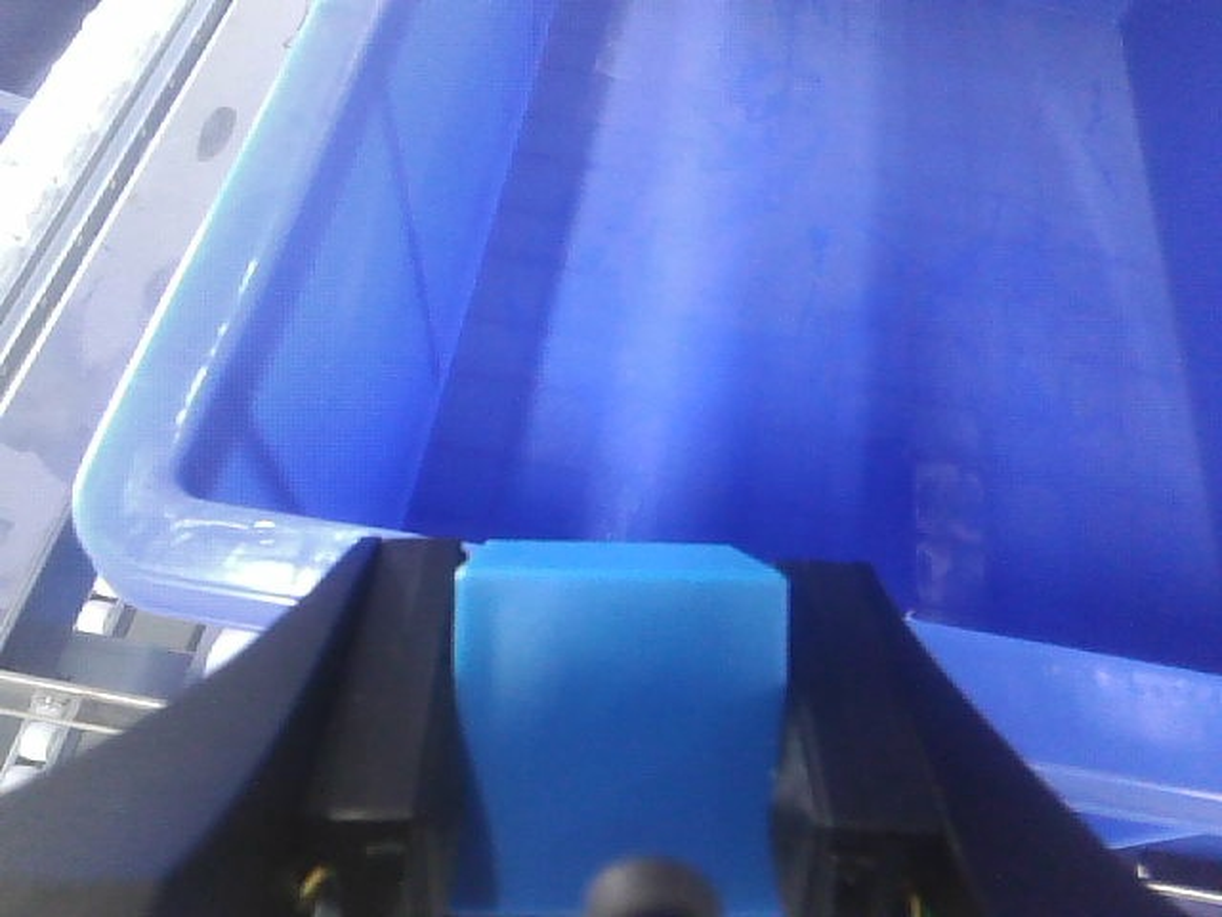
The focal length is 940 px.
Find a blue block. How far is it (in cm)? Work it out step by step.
Location: (621, 667)
Edge pixels: (463, 728), (778, 728)
Apparent size = 778 - 463 = 315 px
Actual size ~ 3.1 cm
Depth = focal length * actual size / apparent size = 940 * 3.1 / 315 = 9.3 cm
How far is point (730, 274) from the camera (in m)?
0.42
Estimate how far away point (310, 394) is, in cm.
22.8
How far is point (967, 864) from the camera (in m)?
0.07
